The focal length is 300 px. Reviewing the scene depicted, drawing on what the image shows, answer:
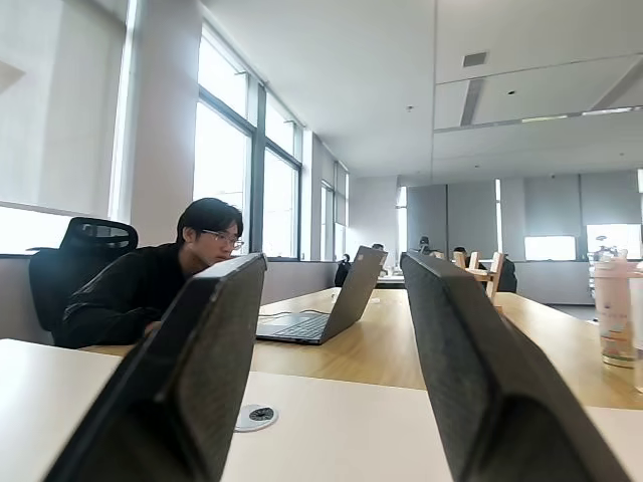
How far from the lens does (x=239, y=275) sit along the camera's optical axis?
0.078 metres

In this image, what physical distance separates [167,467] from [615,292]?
65.0 cm

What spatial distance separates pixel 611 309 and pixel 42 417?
79.4 cm

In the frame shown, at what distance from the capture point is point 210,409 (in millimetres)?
66

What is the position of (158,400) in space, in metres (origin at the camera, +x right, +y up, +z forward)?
(-0.029, -0.026, 0.053)

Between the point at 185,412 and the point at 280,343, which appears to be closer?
the point at 185,412

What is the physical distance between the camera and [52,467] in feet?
0.143

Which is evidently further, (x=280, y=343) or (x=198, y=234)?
(x=198, y=234)

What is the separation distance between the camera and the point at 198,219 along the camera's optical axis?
968 mm

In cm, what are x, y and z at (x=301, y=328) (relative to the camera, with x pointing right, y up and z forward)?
(-6.2, -19.2, 76.9)

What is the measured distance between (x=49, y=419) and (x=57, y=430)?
0.036 m

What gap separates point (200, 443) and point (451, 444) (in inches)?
2.19

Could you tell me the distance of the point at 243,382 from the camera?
83 mm

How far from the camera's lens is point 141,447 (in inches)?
2.10

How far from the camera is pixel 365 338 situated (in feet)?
2.409

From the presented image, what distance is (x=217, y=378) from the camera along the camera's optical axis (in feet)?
0.225

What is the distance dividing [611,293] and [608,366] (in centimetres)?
14.2

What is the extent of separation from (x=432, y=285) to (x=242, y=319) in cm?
5.0

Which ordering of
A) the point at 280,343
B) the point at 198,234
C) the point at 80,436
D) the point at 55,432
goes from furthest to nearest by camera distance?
the point at 198,234
the point at 280,343
the point at 55,432
the point at 80,436

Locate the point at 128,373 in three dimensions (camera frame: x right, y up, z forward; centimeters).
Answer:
(-3.7, -2.2, 5.7)

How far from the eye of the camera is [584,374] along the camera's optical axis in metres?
0.500

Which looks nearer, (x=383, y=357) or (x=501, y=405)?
(x=501, y=405)

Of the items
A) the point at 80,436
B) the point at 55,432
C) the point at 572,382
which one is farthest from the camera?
the point at 572,382
